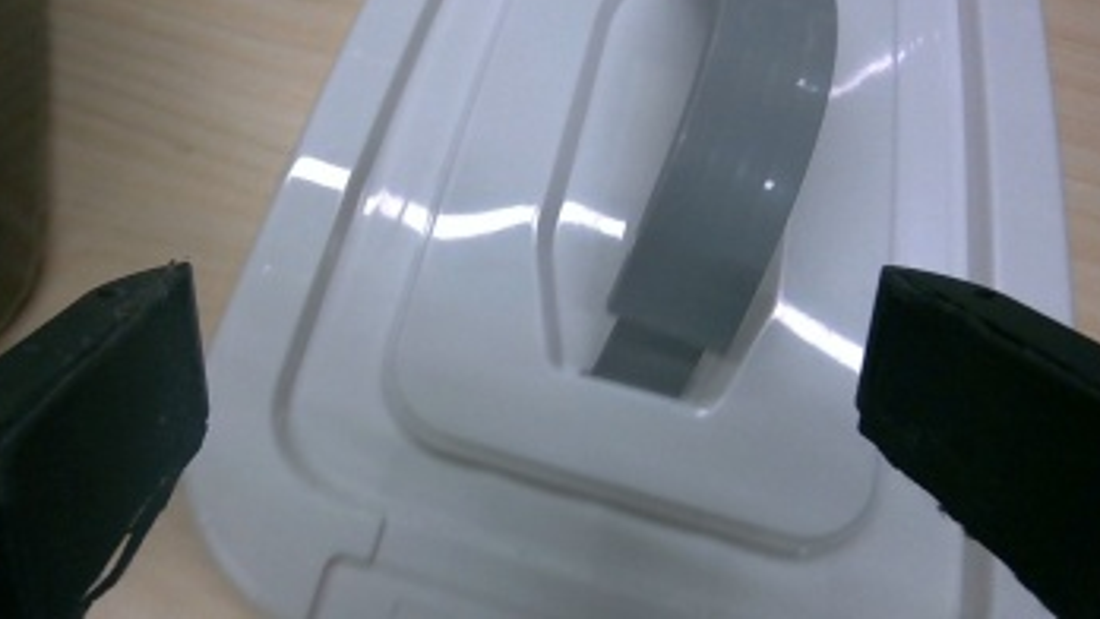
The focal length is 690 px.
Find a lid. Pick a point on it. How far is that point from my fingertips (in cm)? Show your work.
Where the fingertips would meet: at (524, 279), depth: about 11.2 cm
Lid: at (440, 478), depth: about 13.6 cm
Ahead = object depth - fingertip depth = 13.6 - 11.2 = 2.4 cm
Right of the fingertips: about -1.5 cm
Down from the fingertips: about 4.1 cm
Straight-line distance = sqrt(ahead^2 + right^2 + down^2) = sqrt(2.4^2 + (-1.5)^2 + 4.1^2) = 5.0 cm
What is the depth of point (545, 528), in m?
0.134
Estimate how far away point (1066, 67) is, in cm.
18.3
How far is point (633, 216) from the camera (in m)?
0.161
